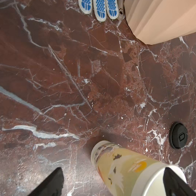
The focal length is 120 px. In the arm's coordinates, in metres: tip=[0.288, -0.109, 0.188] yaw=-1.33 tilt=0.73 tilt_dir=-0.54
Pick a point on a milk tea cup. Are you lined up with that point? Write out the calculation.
Milk tea cup: pixel (130, 176)
Where the gripper would land, going straight down: (66, 133)
Offset right in the picture ≈ 0.047 m
Offset up in the picture ≈ -0.031 m
Picture right, in the arm's axes = (cos(yaw), sin(yaw)) = (cos(-1.33), sin(-1.33)) = (0.238, -0.971)
Picture up, in the arm's axes = (-sin(yaw), cos(yaw)) = (0.971, 0.238)
Move = offset right × picture right + offset up × picture up = 0.047 × (0.238, -0.971) + (-0.031) × (0.971, 0.238) = (-0.019, -0.053) m
Goal = tip + move = (0.288, -0.109) + (-0.019, -0.053) = (0.269, -0.162) m
Length of the move = √((-0.019)² + (-0.053)²) = 0.056 m
Lined up (within 0.02 m)? 0.056 ≥ 0.02, so no
